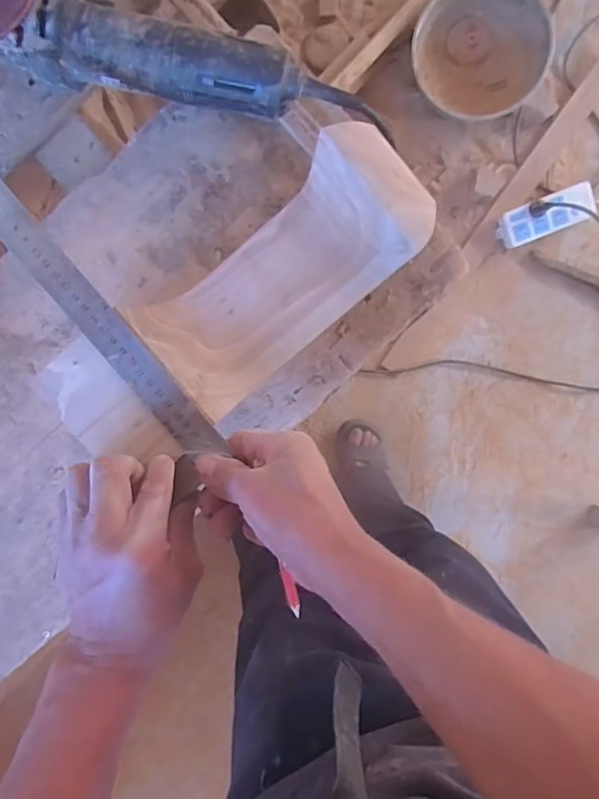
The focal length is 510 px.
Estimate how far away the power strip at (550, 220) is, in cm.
110.1
